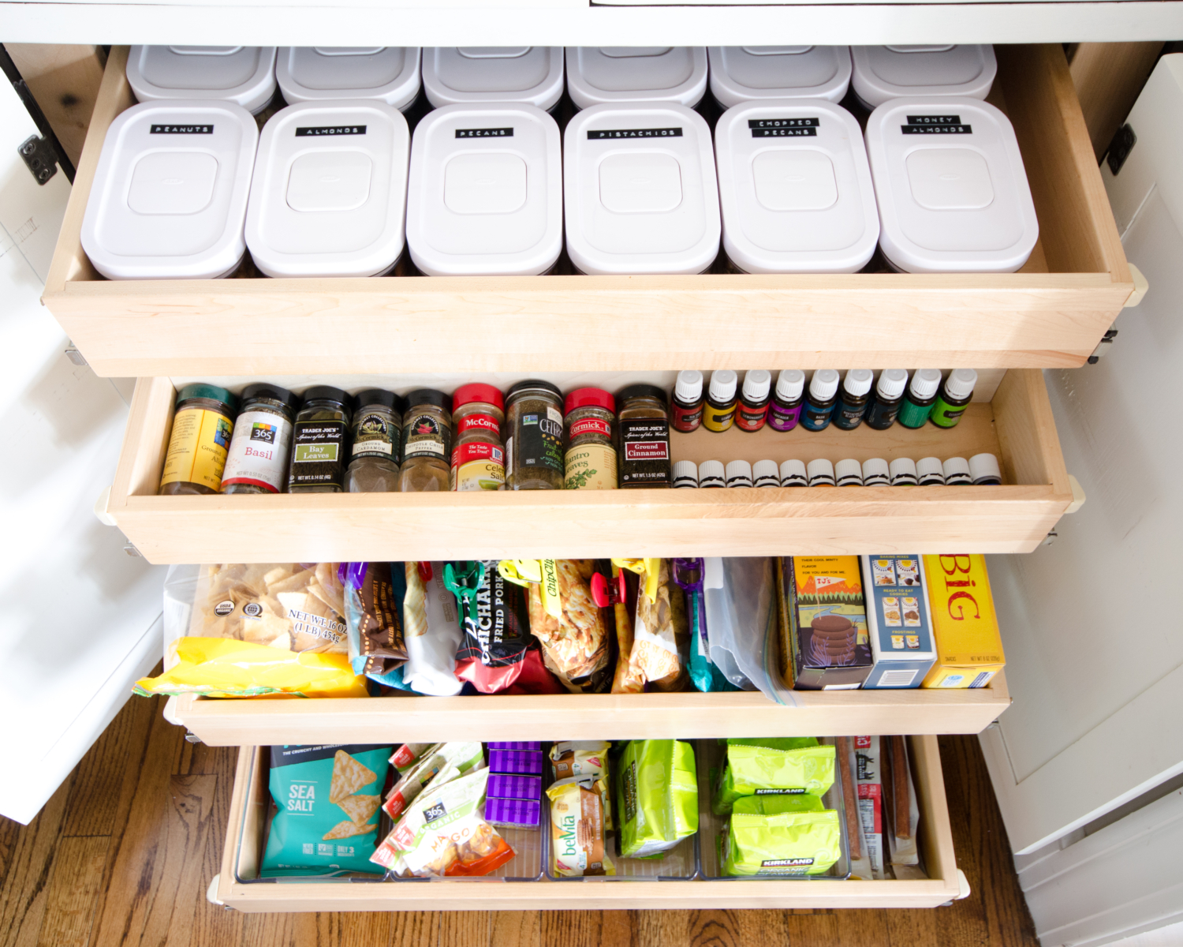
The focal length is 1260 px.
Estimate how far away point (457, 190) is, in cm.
81.6
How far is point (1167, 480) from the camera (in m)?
0.89
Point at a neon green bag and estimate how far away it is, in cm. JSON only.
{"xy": [655, 797], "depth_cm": 109.1}
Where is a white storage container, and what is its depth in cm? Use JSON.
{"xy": [172, 193], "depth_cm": 81.2}
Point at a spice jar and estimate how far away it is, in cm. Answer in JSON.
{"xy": [260, 442], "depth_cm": 88.0}
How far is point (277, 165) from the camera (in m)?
0.82
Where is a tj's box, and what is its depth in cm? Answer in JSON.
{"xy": [962, 623], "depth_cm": 94.7}
